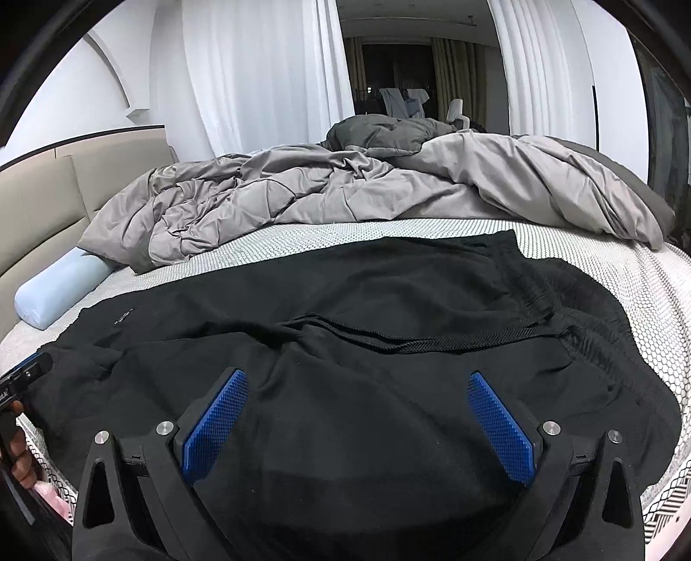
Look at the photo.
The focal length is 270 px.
estimated depth of point (296, 106) (millimetres): 1299
point (324, 390) vs point (457, 180) closest: point (324, 390)
real distance point (464, 415) to point (296, 106) (millimetres): 1717
3D dist point (347, 197) to point (333, 201) (millimetres): 37
